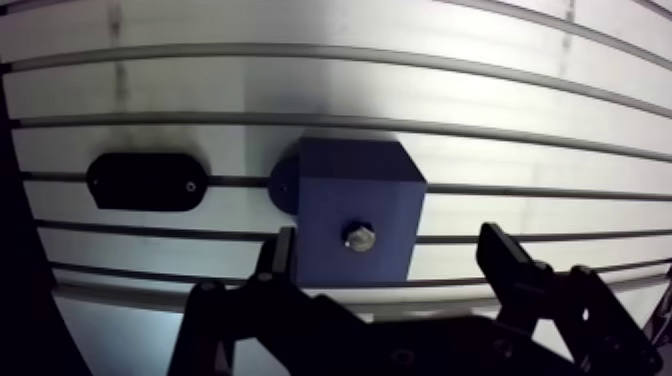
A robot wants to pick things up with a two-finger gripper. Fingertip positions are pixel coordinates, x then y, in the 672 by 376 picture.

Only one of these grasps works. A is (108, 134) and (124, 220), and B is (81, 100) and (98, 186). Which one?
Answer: A

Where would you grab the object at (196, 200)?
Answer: [[134, 140], [147, 216]]

